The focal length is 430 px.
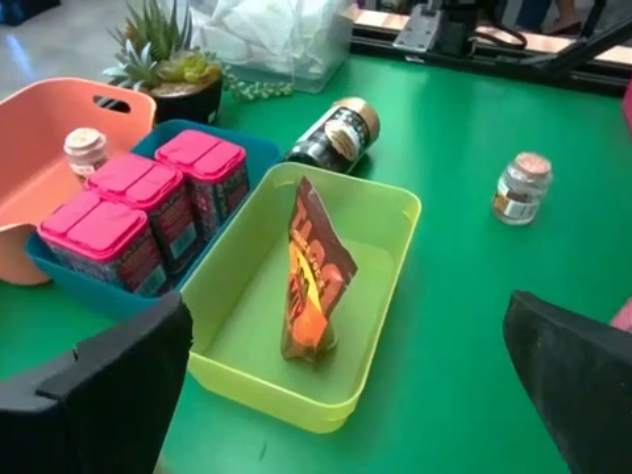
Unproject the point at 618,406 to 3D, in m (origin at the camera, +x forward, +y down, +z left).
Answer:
(0.072, 0.029, -0.051)

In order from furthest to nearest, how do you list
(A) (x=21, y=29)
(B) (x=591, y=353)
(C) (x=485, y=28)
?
(A) (x=21, y=29) > (C) (x=485, y=28) > (B) (x=591, y=353)

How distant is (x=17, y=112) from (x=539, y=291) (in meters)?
0.507

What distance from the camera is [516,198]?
0.390 metres

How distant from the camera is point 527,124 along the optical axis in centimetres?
53.3

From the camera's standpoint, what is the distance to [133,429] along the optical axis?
7.6 centimetres

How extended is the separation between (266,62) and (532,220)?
378 millimetres

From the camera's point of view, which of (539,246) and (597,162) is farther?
(597,162)

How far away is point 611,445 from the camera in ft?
0.243

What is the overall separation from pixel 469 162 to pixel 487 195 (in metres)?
0.055

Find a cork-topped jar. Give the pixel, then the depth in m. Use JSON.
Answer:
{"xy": [520, 188], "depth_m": 0.384}

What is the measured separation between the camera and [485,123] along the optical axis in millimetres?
534

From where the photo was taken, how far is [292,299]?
0.278m

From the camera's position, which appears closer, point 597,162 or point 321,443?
point 321,443

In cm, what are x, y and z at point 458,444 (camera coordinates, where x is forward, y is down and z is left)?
(27.1, 13.2, -9.1)

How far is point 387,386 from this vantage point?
0.976 ft

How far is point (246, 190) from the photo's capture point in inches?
14.35

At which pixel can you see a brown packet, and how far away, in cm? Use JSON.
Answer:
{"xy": [311, 285], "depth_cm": 24.5}

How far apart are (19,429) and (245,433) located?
9.72 inches
